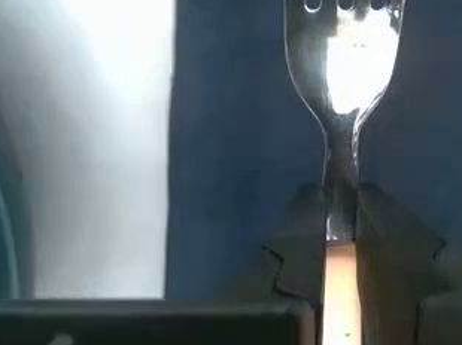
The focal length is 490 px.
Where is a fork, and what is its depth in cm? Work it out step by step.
Pixel: (339, 39)
Edge pixels: (285, 26), (396, 48)
Apparent size = sqrt((396 - 285)^2 + (48 - 26)^2) = 113 px
Real size ≈ 2.5 cm
Depth = focal length * real size / apparent size = 490 * 2.5 / 113 = 10.8 cm
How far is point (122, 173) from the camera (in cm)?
14.3
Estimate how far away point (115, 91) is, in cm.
13.8
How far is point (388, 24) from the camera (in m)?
0.11
